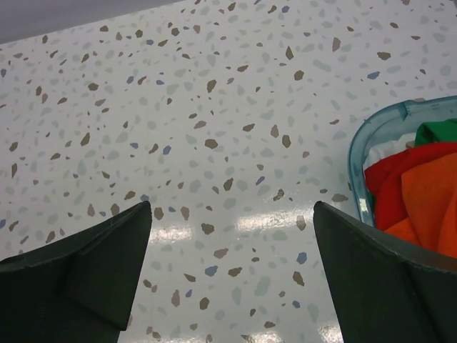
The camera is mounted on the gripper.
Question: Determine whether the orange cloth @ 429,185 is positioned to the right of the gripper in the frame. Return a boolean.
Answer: True

